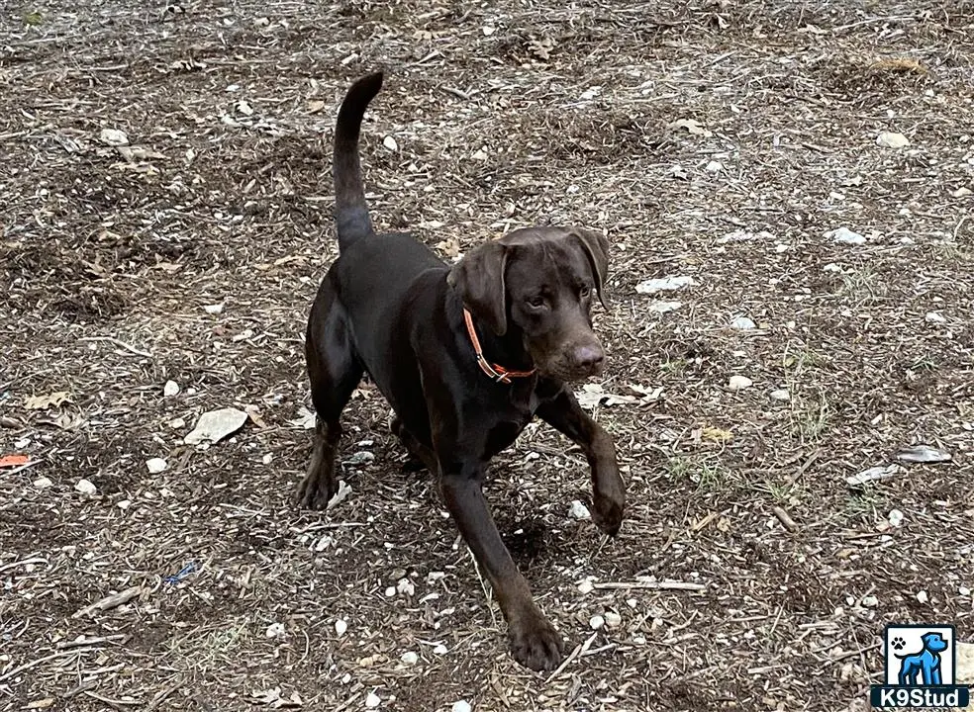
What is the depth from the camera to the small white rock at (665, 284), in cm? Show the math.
Opposite edges: (635, 289), (693, 279)
Real size across the line of sight ≈ 26.9 cm
Size in pixels = sqrt((693 - 635)^2 + (289 - 279)^2) = 59 px
Focal length ≈ 1160 px
Distance from the camera = focal length * real size / size in pixels = 1160 * 26.9 / 59 = 528.9 cm
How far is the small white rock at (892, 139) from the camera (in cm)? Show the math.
Opposite edges: (876, 139), (909, 143)
Real size across the line of sight ≈ 18.4 cm
Size in pixels = sqrt((909 - 876)^2 + (143 - 139)^2) = 33 px
Distance from the camera = focal length * real size / size in pixels = 1160 * 18.4 / 33 = 646.8 cm
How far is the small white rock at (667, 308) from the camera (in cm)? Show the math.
Opposite edges: (648, 306), (681, 307)
Real size across the line of sight ≈ 14.2 cm
Size in pixels = sqrt((681 - 648)^2 + (307 - 306)^2) = 33 px
Distance from the camera = focal length * real size / size in pixels = 1160 * 14.2 / 33 = 499.2 cm
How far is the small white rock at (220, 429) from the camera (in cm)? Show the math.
Opposite edges: (184, 443), (240, 410)
Real size across the line of sight ≈ 25.5 cm
Size in pixels = sqrt((240 - 184)^2 + (443 - 410)^2) = 65 px
Distance from the camera = focal length * real size / size in pixels = 1160 * 25.5 / 65 = 455.1 cm
